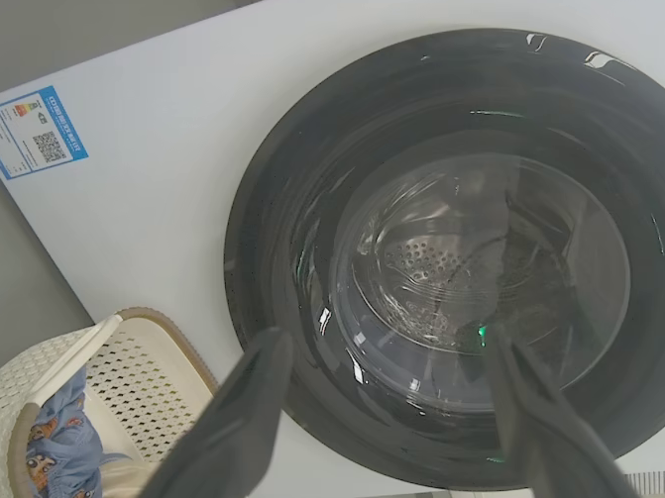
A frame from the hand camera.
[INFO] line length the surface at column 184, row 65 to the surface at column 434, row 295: 325mm
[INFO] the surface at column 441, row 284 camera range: 523mm
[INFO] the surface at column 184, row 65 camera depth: 414mm
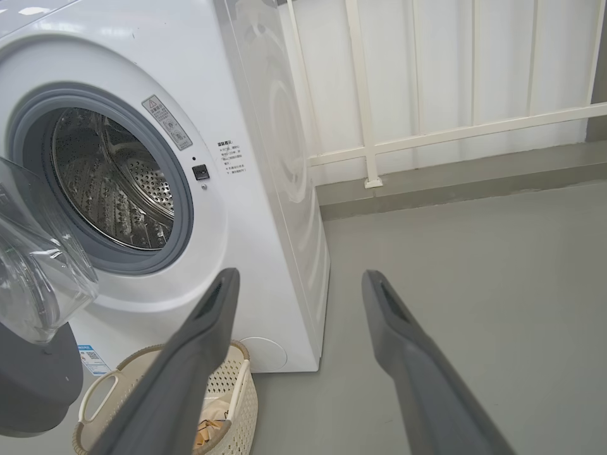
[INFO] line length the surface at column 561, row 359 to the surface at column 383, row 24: 1092mm
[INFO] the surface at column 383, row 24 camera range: 1085mm
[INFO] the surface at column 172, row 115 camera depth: 417mm
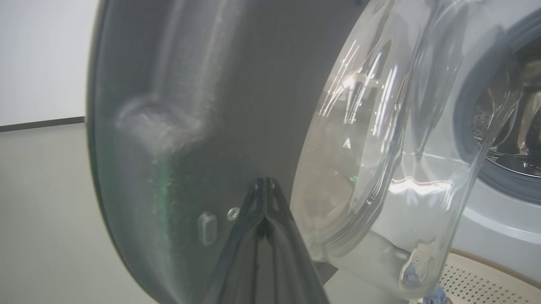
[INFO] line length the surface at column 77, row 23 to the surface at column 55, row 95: 363mm
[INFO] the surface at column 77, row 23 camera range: 842mm
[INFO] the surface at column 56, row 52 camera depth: 864mm
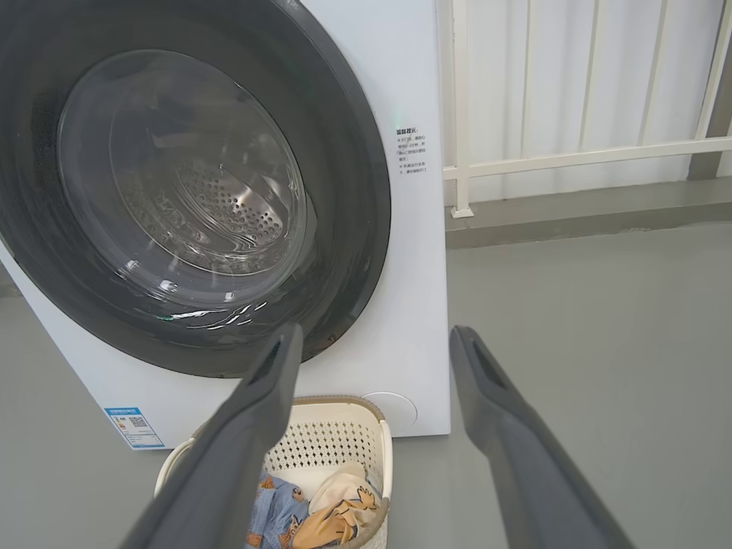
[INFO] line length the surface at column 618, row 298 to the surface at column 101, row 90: 1027mm
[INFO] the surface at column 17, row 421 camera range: 785mm
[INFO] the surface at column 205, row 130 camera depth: 424mm
